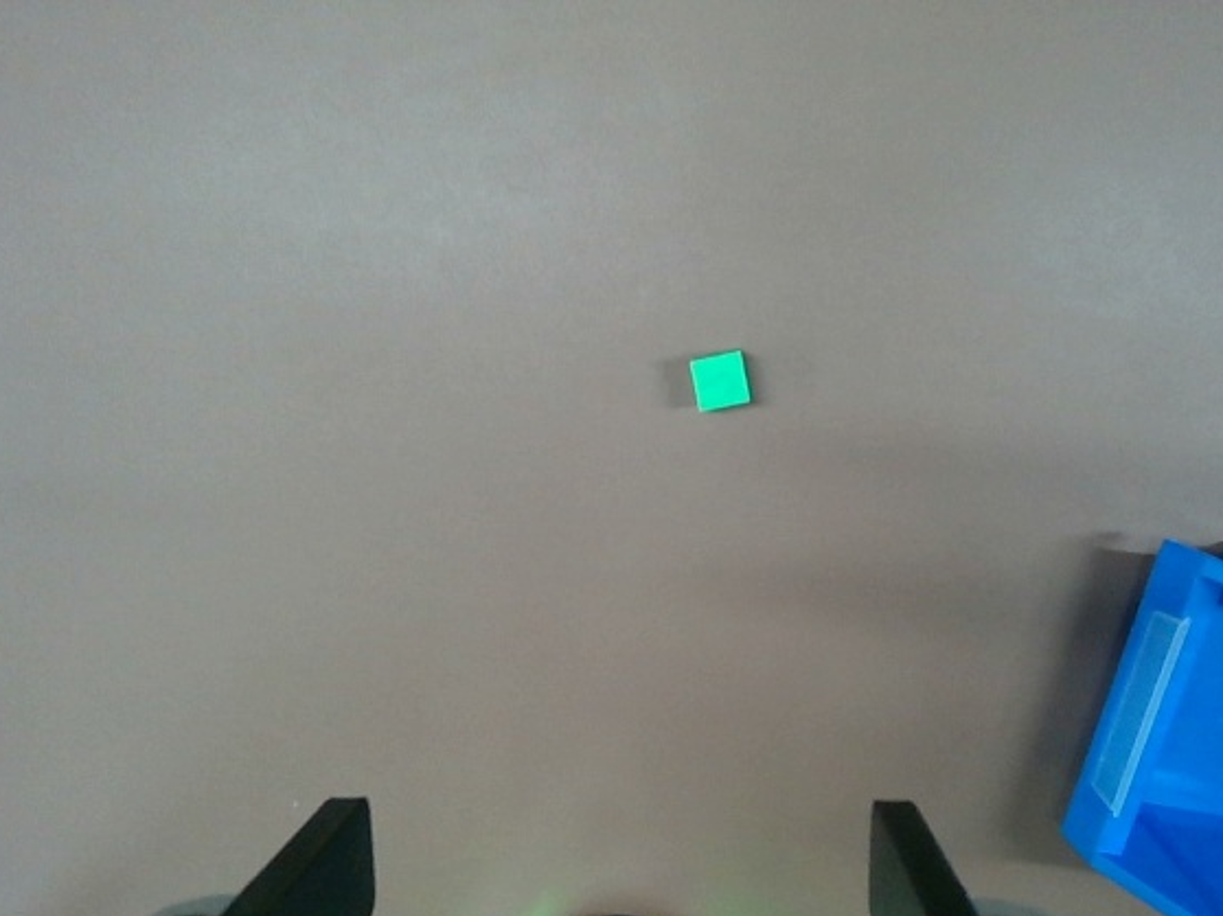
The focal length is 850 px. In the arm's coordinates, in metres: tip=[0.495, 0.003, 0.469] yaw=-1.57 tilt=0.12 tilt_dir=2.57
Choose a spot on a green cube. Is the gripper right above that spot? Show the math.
Green cube: pixel (722, 384)
Spot straight below the gripper: (703, 504)
Gap right in the picture ≈ 0.015 m
Gap up in the picture ≈ 0.084 m
Picture right, in the arm's axes = (cos(yaw), sin(yaw)) = (cos(-1.57), sin(-1.57)) = (0.001, -1.000)
Picture up, in the arm's axes = (-sin(yaw), cos(yaw)) = (1.000, 0.001)
Move = gap right × picture right + gap up × picture up = 0.015 × (0.001, -1.000) + 0.084 × (1.000, 0.001) = (0.084, -0.015) m
Target = tip + move = (0.495, 0.003) + (0.084, -0.015) = (0.579, -0.012) m
Distance to move = √(0.084² + (-0.015)²) = 0.085 m
Lined up (within 0.02 m)? 0.085 ≥ 0.02, so no
